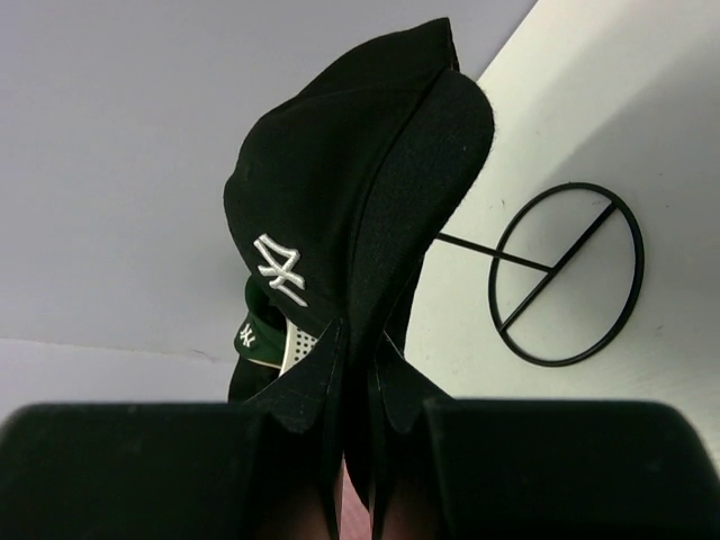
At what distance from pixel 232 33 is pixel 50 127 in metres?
0.27

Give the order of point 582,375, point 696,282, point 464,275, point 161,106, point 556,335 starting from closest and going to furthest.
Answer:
point 696,282
point 582,375
point 556,335
point 464,275
point 161,106

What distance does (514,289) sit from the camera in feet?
1.25

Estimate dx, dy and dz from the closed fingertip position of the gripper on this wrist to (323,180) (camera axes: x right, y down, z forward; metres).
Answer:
(-0.010, -0.053, 0.022)

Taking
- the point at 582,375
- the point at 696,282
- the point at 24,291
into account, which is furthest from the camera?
the point at 24,291

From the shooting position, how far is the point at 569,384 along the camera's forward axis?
312 mm

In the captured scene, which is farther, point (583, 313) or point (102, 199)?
point (102, 199)

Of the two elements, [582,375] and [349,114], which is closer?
[349,114]

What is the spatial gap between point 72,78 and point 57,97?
36 millimetres

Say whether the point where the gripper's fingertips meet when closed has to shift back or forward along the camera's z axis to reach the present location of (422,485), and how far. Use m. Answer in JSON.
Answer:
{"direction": "back", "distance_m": 0.112}

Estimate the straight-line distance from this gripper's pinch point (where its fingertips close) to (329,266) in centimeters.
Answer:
3.5

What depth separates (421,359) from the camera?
0.49 meters

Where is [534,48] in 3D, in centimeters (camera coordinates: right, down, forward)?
(17.2, -21.4, 42.7)

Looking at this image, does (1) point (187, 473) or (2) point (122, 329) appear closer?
(1) point (187, 473)

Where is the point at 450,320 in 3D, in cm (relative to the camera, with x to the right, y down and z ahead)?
(9.6, 5.3, 45.7)

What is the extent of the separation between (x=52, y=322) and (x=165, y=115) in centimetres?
63.5

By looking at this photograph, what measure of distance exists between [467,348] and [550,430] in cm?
40.7

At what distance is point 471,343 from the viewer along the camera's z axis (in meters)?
0.42

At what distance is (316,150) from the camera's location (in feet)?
0.57

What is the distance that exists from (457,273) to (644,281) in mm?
201

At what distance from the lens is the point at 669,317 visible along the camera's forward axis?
261mm

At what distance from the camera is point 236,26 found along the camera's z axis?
0.45 m

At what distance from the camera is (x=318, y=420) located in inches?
2.67

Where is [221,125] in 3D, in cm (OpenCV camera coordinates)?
(-16.9, -17.7, 54.5)

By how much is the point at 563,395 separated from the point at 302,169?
254 millimetres

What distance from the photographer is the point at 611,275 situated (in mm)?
301

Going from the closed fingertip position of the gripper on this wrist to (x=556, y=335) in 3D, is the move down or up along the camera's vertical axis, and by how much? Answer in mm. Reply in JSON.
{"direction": "down", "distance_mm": 32}
